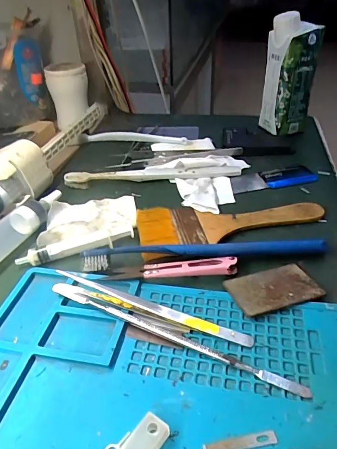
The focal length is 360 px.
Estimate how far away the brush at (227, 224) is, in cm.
31.1
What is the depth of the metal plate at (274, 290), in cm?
24.8
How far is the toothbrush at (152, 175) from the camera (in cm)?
37.6
